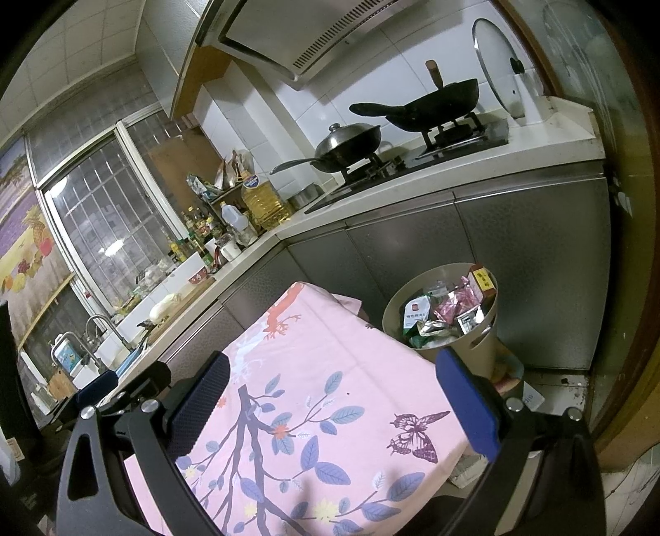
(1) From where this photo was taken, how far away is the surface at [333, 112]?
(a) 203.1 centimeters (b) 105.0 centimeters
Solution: (b)
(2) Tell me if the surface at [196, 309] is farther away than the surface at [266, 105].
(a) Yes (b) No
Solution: (b)
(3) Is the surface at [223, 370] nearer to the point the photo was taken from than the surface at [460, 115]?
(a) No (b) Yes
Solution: (b)
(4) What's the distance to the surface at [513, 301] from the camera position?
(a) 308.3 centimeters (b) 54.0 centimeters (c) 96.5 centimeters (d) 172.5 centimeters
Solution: (b)
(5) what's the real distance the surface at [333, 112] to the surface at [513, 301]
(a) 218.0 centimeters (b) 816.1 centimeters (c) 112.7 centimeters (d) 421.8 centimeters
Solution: (c)
